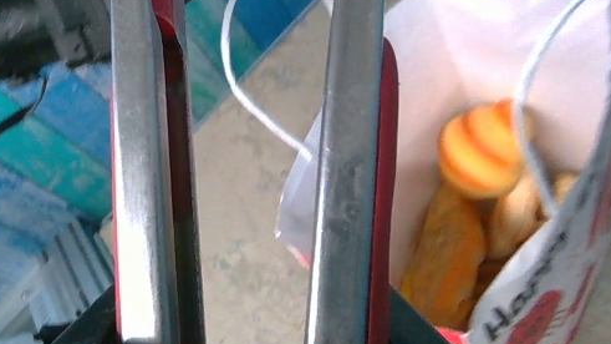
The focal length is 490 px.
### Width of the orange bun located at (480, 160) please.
6.0 cm.

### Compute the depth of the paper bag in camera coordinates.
34.7 cm.

